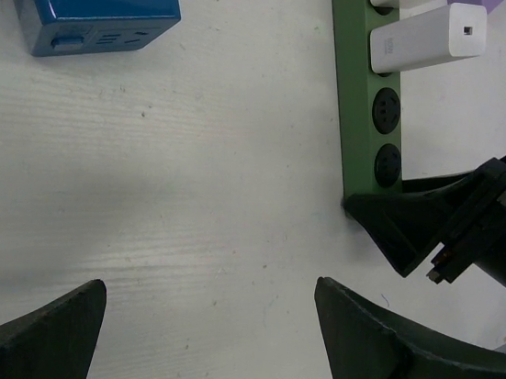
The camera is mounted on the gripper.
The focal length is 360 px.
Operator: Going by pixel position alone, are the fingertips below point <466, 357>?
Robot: No.
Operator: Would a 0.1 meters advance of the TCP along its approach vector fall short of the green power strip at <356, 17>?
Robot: yes
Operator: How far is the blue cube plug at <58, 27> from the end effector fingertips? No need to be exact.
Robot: Close to 0.12 meters.
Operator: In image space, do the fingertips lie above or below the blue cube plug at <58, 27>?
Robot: The fingertips appear below the blue cube plug at <58, 27> in the frame.
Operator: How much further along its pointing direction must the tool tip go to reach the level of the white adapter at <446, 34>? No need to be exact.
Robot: About 0.15 meters.
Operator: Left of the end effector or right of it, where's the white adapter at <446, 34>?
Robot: From what I can see, right.
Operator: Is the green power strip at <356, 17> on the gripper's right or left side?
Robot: Right, as far as I can tell.
